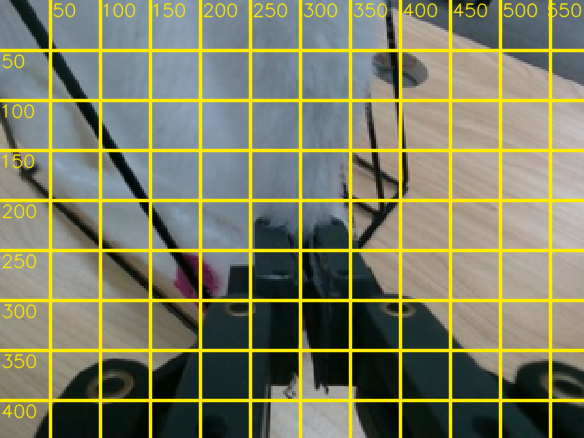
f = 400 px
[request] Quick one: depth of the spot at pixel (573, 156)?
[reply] It's roughly 311 mm from the lens.
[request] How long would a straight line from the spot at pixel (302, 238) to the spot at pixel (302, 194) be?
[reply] approx 12 mm
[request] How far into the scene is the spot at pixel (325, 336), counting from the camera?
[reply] Roughly 78 mm.
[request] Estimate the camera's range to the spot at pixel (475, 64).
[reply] Maybe 360 mm.
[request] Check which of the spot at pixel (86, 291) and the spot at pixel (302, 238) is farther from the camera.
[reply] I'd go with the spot at pixel (86, 291).
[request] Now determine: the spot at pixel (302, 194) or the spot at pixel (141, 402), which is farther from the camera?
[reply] The spot at pixel (302, 194) is more distant.
